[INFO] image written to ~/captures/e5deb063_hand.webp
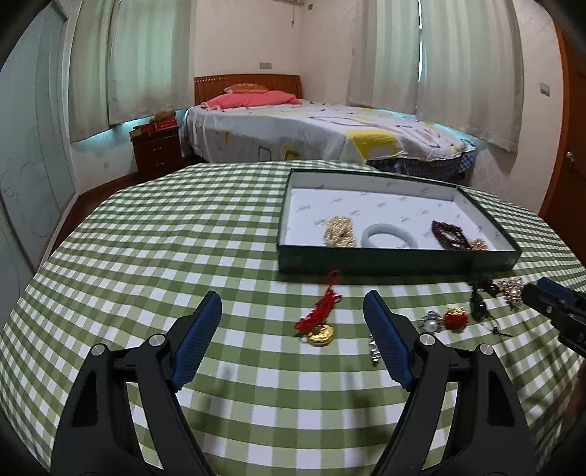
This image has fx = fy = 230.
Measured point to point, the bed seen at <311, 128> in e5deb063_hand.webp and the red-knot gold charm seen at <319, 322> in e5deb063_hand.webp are 23.2 inches apart.
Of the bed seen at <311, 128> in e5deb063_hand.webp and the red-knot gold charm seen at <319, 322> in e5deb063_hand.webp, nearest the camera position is the red-knot gold charm.
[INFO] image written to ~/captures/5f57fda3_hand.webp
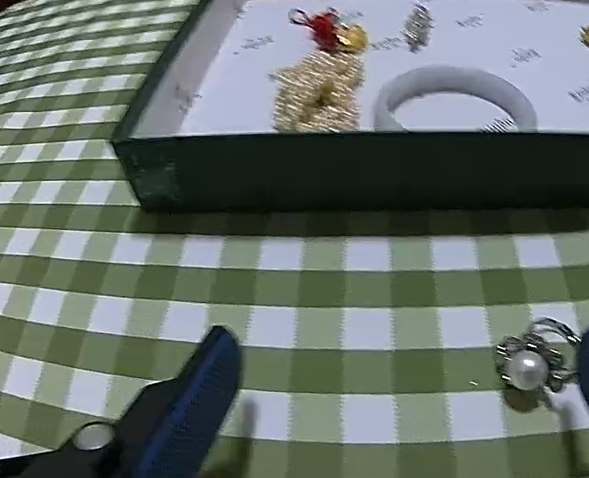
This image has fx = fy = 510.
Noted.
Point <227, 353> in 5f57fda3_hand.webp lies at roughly 4.2 inches from the camera.
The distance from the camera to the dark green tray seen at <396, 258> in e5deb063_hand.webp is 7.6 inches.
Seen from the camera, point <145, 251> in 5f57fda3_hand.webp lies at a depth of 7.0 inches.
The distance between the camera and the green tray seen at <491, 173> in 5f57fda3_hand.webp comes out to 6.1 inches.
